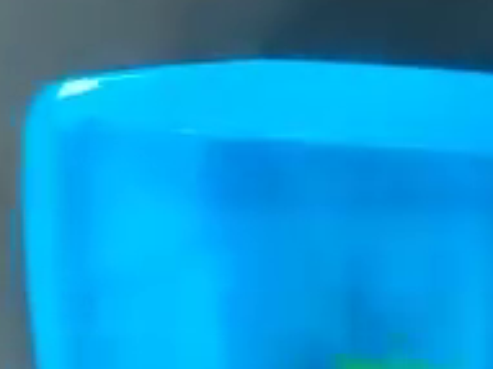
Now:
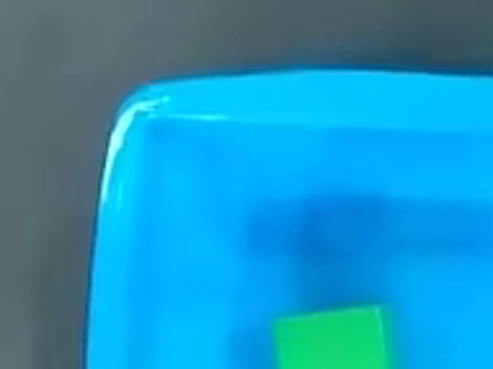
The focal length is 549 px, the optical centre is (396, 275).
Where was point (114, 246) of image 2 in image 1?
[50, 265]
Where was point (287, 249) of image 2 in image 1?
[259, 208]
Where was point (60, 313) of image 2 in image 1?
hidden
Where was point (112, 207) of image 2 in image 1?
[41, 222]
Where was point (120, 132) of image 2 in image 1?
[37, 136]
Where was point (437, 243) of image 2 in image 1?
[428, 207]
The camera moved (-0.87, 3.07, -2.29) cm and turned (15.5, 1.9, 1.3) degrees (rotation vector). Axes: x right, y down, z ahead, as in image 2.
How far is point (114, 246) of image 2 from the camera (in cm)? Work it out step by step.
In image 1: (50, 265)
Lens distortion: too large to triangulate
Depth ≈ 11.1 cm
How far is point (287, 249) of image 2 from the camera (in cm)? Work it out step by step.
In image 1: (259, 208)
Lens distortion: small
Corrected for the turn = (259, 208) rotated by (-15.5, -1.9, -1.3) degrees = (239, 361)
Disparity in y = 361 − 249 = 112 px
Pixels from centre = 361 − 275 = 86 px
Depth = (focal length × move down − pixels from centre × move ahead) / disparity = (549 × 3.07 − 86 × (-2.29)) / 112 = (1685.43 − (-196.94)) / 112 = 1882.37 / 112 = 16.8 cm
